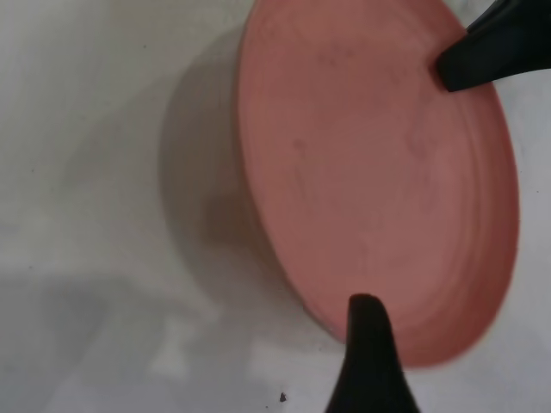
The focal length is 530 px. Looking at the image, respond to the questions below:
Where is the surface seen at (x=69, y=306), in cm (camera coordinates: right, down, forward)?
(-9.9, 4.4, 24.8)

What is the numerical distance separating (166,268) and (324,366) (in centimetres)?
10.5

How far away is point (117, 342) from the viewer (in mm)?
254

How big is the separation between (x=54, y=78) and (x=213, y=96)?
0.082m

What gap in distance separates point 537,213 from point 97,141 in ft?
1.037

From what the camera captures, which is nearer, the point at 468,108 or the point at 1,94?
the point at 1,94

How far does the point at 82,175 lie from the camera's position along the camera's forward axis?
0.261 m

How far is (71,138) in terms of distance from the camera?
262 mm

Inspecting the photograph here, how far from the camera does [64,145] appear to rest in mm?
260

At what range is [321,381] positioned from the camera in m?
0.296

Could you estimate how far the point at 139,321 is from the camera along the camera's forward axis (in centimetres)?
26.0

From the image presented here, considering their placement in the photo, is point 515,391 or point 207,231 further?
point 515,391

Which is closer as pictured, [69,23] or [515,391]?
[69,23]

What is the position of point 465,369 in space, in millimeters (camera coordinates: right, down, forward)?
(118, 101, 341)

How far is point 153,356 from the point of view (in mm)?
260

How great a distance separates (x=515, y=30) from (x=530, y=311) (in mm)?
199

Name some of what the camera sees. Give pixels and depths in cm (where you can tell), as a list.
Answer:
- table (95,172): 26.4 cm
- pink plate (379,172)

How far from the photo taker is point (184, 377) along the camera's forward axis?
26.5 centimetres
